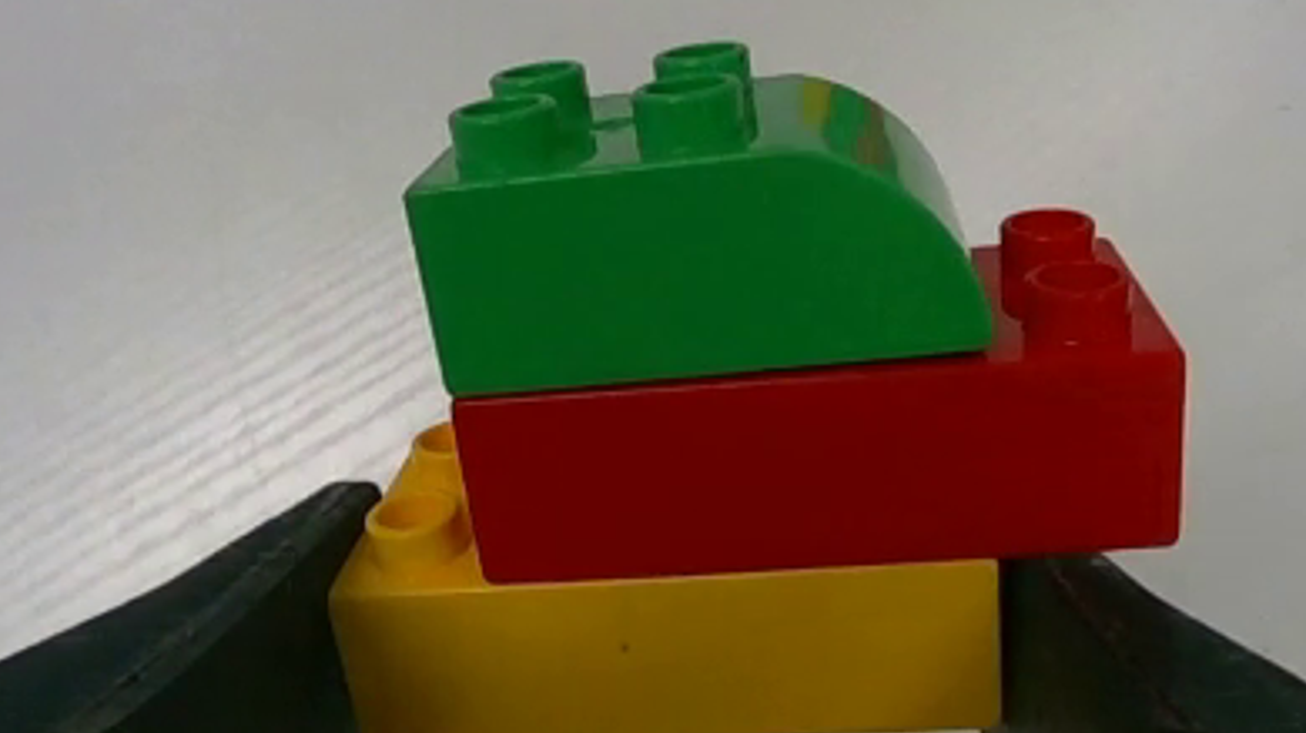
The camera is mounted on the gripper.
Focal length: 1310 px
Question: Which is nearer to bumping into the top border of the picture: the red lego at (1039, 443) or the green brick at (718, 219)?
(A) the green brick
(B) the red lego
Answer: (A)

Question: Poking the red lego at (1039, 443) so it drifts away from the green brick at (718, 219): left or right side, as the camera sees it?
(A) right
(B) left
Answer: (B)

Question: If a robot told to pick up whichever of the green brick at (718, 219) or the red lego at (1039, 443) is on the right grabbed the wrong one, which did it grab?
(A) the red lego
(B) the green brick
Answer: (B)

